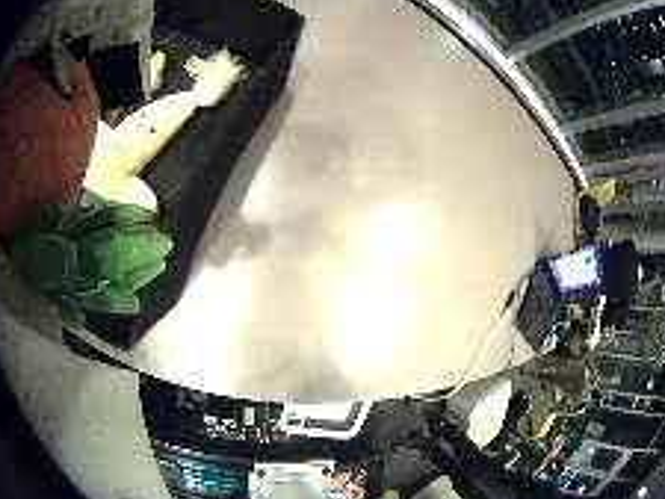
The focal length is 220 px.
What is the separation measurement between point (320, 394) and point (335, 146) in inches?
16.40

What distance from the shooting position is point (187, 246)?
0.748 feet

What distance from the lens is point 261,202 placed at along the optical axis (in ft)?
1.011

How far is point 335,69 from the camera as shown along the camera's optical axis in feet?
1.038

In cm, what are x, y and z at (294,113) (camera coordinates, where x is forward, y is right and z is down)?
(30.7, -6.7, -20.7)

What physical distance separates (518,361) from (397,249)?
2.334 ft

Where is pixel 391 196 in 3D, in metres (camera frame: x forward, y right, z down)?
(0.372, 0.103, -0.093)

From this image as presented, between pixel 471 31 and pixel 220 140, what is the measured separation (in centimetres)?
189.5

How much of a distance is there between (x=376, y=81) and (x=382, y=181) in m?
0.203

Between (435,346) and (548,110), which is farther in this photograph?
(548,110)

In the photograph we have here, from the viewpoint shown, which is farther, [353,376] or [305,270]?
[353,376]

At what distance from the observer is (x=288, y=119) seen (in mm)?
306

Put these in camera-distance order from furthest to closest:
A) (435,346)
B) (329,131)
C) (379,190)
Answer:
(435,346)
(379,190)
(329,131)

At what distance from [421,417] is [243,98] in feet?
6.101

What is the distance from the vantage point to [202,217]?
0.789 feet

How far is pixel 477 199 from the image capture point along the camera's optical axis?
0.447 m

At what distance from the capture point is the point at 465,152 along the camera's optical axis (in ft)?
1.400

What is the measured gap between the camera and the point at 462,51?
16.03 inches

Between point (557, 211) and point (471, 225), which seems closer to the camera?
point (471, 225)

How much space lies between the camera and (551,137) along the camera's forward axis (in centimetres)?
133.9

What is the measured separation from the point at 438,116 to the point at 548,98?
253.1 centimetres

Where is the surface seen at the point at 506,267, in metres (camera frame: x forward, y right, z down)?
(0.507, 0.482, 0.066)

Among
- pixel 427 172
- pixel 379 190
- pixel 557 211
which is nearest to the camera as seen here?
pixel 379 190
